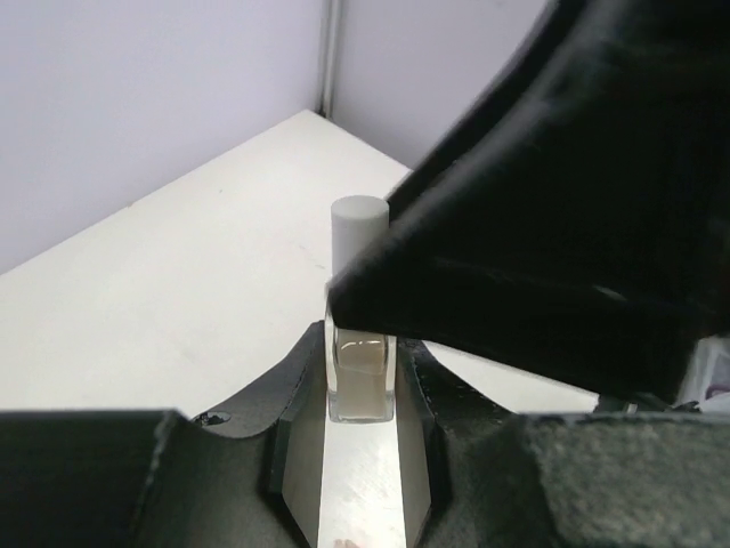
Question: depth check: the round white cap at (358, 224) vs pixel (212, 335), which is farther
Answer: pixel (212, 335)

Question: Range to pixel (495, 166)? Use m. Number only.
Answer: 0.087

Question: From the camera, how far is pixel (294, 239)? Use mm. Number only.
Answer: 681

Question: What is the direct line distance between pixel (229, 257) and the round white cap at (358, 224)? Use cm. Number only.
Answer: 55.7

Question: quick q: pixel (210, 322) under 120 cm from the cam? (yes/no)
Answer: yes

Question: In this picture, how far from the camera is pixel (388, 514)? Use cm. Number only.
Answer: 46.8

